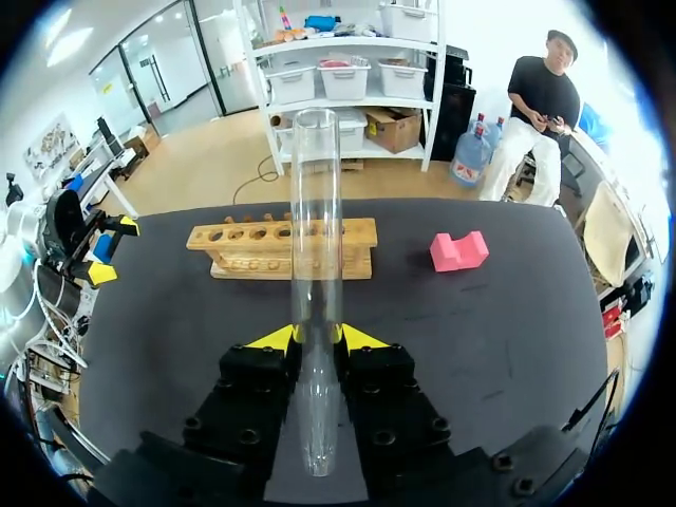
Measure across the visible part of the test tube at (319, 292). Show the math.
Real size ≈ 2.3 cm
Opposite edges: (291, 292), (341, 292)
Size in pixels = 341 − 291 = 50 px
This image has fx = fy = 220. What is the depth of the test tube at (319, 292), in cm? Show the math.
Depth = focal length × real size / size in pixels = 220 × 2.3 / 50 = 10.1 cm
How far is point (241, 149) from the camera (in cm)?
205.0
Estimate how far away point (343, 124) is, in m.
1.331
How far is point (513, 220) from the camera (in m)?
0.332
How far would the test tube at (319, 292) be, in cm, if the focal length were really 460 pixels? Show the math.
Depth = focal length × real size / size in pixels = 460 × 2.3 / 50 = 21.2 cm
